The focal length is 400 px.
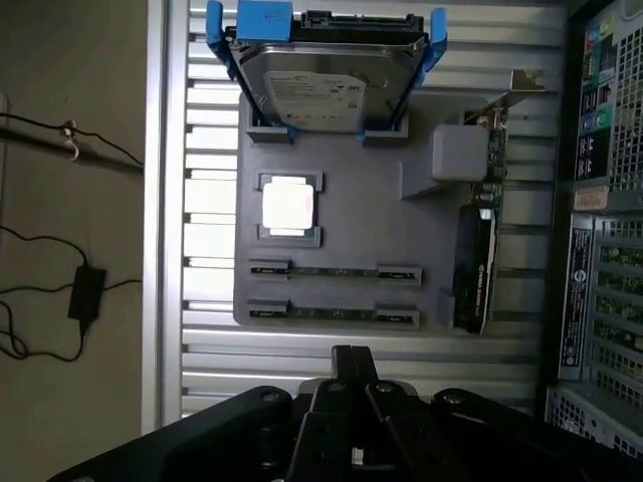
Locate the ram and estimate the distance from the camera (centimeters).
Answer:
(332, 314), 34.8 centimeters

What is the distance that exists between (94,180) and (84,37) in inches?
17.03

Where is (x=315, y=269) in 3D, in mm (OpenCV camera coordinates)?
(-4, 21, 343)

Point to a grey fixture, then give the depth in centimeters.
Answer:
(362, 226), 34.2 centimeters

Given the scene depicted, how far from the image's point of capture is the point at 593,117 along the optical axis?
0.31 metres

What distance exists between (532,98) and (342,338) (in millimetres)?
271

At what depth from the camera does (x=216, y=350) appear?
0.36 metres

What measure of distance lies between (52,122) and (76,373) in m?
0.78

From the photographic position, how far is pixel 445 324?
0.32 m

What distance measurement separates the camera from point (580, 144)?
0.32 meters

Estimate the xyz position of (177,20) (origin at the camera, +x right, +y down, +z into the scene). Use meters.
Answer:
(-0.128, -0.201, 0.349)

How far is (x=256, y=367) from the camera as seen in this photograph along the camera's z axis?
14.17 inches

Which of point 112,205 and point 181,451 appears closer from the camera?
point 181,451

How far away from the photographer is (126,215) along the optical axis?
1186mm

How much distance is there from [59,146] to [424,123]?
1.477ft

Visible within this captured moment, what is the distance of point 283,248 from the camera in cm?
34.4

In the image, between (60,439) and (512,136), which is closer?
(512,136)

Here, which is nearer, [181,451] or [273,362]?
[181,451]

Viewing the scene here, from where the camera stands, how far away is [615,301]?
29.8cm
